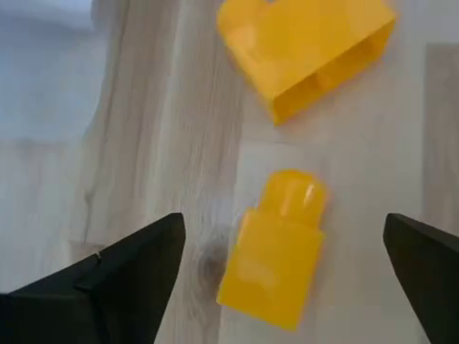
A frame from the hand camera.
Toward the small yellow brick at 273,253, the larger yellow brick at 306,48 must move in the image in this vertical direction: down.
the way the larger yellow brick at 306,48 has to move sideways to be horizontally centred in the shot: left.
